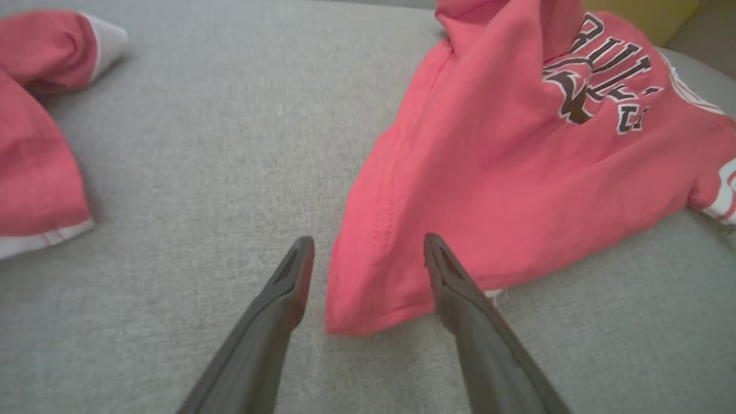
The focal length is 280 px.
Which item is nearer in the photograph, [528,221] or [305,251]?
[305,251]

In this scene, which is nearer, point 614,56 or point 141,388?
point 141,388

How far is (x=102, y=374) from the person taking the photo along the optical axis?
97 millimetres

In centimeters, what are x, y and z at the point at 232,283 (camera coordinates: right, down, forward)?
(-5.8, 2.7, 11.9)

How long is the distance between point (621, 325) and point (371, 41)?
265 mm

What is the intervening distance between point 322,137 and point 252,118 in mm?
44

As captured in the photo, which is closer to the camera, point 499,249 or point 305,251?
point 305,251

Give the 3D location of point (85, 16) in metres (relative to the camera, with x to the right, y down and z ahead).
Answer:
(-0.174, -0.126, 0.160)

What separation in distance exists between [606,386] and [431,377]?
8.9 centimetres

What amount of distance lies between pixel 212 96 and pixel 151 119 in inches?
1.45

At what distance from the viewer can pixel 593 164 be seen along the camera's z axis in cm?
18.3

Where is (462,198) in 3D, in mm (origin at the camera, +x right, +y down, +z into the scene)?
(50, -11, 150)

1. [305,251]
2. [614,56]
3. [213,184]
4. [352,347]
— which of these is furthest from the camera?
[614,56]

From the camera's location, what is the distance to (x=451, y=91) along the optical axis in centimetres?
14.0

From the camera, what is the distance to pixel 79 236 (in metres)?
0.117

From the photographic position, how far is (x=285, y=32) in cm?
23.0

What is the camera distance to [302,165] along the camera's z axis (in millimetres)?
154

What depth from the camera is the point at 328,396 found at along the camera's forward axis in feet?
0.351

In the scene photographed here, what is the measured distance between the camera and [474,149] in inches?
6.13

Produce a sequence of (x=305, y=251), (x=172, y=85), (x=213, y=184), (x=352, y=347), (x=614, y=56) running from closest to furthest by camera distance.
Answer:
(x=305, y=251), (x=352, y=347), (x=213, y=184), (x=172, y=85), (x=614, y=56)

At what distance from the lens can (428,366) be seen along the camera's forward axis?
0.386ft

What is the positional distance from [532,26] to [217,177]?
0.653 feet

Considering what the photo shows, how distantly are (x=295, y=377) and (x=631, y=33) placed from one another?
0.375 meters
